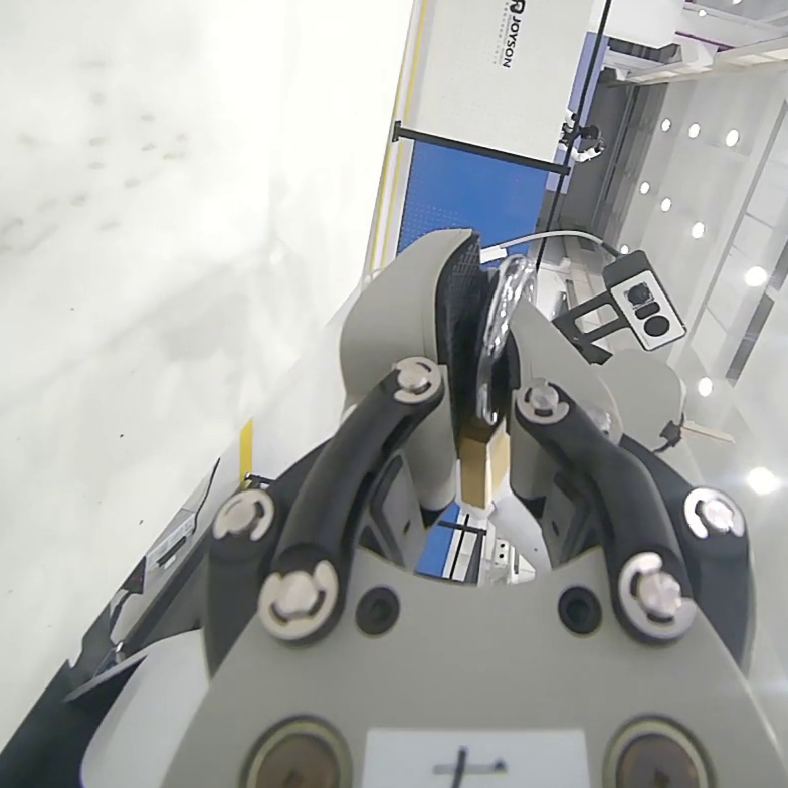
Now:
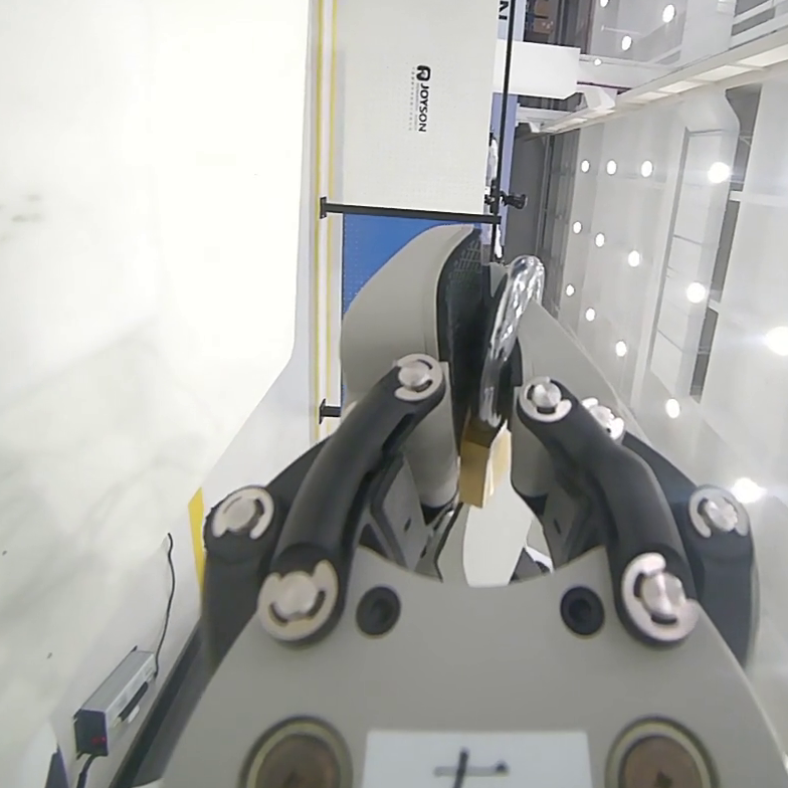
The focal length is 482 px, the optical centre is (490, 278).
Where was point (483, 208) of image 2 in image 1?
[554, 155]
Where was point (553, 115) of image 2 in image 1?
[643, 64]
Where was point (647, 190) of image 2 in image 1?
[728, 161]
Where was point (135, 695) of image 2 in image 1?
[173, 546]
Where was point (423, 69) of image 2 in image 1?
[518, 1]
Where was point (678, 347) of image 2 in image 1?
[724, 328]
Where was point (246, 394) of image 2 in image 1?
[319, 316]
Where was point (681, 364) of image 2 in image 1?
[724, 345]
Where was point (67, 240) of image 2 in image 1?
[201, 176]
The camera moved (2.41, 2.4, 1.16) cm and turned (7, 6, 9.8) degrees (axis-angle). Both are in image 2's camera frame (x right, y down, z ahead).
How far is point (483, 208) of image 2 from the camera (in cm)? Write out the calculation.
Same point in image 1: (554, 155)
Lens distortion: small
Without the rotation = (554, 155) rotated by (-7, -6, -9.8) degrees = (486, 212)
Disparity in y = 212 - 208 = 4 px, too small to triangulate
Estimated depth ~ 328.3 cm
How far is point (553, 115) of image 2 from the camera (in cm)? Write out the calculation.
Same point in image 1: (643, 64)
Lens distortion: small
Without the rotation = (643, 64) rotated by (-7, -6, -9.8) degrees = (553, 118)
Disparity in y = 118 - 115 = 3 px, too small to triangulate
Estimated depth ~ 1124.1 cm
